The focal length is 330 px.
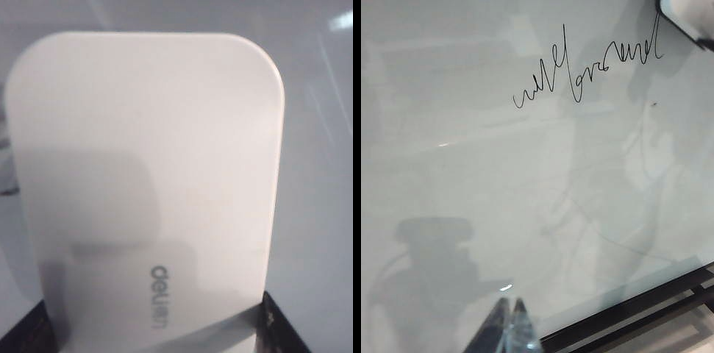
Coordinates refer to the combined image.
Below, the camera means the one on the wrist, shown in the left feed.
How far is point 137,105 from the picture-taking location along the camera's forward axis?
7.7 centimetres

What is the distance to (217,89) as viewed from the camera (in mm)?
77

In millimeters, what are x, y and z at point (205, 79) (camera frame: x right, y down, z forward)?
(7, -22, 76)

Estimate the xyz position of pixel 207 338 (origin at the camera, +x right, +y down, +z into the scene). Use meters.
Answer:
(0.009, 0.048, 0.100)

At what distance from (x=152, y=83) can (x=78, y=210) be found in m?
0.036

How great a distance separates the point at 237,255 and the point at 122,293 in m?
0.033

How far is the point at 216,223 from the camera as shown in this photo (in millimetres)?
88

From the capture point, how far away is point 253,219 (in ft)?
0.290

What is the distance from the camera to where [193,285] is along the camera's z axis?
0.094 metres

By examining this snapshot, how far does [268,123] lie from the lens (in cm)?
8.1

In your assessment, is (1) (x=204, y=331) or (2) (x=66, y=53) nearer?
(2) (x=66, y=53)

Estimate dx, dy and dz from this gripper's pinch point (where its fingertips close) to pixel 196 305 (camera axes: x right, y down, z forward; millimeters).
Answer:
(11, 0, 0)

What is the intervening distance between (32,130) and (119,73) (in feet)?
0.076

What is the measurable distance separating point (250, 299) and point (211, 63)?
0.217 feet

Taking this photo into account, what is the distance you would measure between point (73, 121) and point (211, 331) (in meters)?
0.071

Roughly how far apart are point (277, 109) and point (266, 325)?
56 millimetres

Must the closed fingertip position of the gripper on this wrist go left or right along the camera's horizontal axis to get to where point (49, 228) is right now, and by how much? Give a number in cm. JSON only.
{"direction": "left", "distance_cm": 2.7}

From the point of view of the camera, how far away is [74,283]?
92 mm

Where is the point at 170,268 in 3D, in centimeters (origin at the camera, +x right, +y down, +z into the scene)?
(-0.1, 2.5, 9.2)

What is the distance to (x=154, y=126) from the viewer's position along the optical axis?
7.9 centimetres

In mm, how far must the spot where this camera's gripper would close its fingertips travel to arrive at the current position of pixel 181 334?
12

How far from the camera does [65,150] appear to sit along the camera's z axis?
0.079 meters
